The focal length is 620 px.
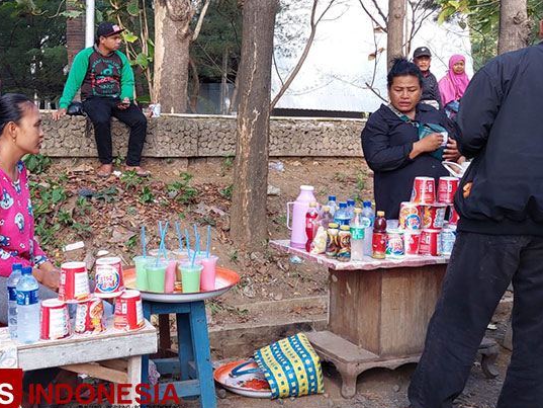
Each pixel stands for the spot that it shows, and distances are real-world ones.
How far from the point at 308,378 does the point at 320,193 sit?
430cm

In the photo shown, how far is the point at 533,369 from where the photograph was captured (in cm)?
300

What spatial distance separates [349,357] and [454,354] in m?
0.80

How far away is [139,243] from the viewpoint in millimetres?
6007

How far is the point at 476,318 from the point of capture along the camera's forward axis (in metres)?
3.09

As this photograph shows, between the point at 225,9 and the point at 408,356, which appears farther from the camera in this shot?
the point at 225,9

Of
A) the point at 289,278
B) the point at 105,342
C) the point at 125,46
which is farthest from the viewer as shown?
the point at 125,46

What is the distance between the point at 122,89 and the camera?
6.83 metres

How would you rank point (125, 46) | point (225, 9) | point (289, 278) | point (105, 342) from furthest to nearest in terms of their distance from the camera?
point (225, 9) → point (125, 46) → point (289, 278) → point (105, 342)

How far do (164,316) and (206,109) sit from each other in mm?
12578

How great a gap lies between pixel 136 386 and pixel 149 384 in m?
0.50

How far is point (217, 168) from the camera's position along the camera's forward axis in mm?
7859

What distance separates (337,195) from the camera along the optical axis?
7830 millimetres

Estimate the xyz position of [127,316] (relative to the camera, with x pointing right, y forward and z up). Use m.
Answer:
(-0.67, 2.90, -0.52)

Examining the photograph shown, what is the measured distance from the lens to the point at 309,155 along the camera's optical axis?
8.80 m

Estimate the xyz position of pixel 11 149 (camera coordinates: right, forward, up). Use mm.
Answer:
(-1335, 3175, 281)

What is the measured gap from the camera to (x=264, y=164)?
6070 mm

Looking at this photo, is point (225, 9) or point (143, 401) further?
point (225, 9)

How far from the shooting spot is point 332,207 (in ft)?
12.9

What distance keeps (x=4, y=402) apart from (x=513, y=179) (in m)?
2.49

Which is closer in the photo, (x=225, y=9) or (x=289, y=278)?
(x=289, y=278)

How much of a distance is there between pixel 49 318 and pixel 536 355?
2283 millimetres

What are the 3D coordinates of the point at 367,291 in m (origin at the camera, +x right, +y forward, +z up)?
(0.61, 3.90, -0.55)
